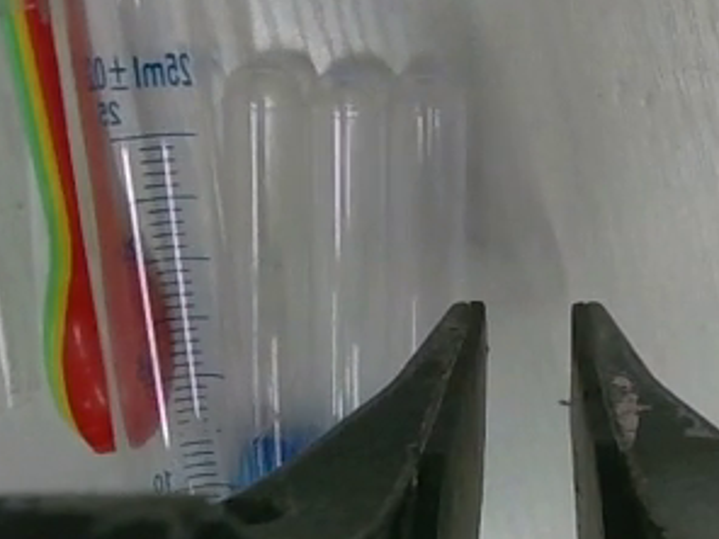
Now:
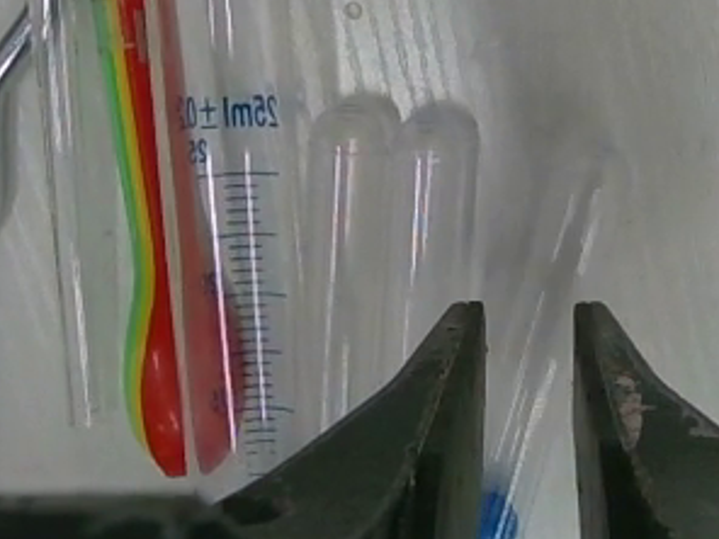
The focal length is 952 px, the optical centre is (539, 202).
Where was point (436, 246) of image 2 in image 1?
[361, 202]
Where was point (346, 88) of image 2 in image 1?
[260, 44]
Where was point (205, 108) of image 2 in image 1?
[114, 68]
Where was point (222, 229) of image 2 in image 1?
[139, 193]
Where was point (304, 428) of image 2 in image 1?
[235, 393]
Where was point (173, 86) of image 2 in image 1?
[79, 47]
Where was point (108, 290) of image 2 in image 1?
[22, 264]
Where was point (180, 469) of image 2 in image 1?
[110, 445]
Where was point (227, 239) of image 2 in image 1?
[144, 203]
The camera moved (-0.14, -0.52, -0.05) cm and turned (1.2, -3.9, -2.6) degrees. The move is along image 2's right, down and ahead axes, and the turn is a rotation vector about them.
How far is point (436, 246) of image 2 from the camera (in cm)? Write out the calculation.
In image 1: (361, 202)
Lens distortion: small
Corrected for the turn = (361, 202) rotated by (-1.2, 3.9, 2.6) degrees = (427, 215)
Disparity in y = 215 - 246 = -31 px
Pixels from centre = 215 - 202 = 13 px
Depth = (focal length * move down - pixels from centre * move ahead) / disparity = (952 * (-0.52) - 13 * (-0.05)) / (-31) = (-495.04 - (-0.65)) / (-31) = -494.39 / (-31) = 15.9 cm
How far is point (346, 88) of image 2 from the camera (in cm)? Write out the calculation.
In image 1: (260, 44)
Lens distortion: small
Corrected for the turn = (260, 44) rotated by (-1.2, 3.9, 2.6) degrees = (337, 56)
Disparity in y = 56 - 88 = -32 px
Pixels from centre = 56 - 202 = -146 px
Depth = (focal length * move down - pixels from centre * move ahead) / disparity = (952 * (-0.52) - (-146) * (-0.05)) / (-32) = (-495.04 - 7.3) / (-32) = -502.34 / (-32) = 15.7 cm
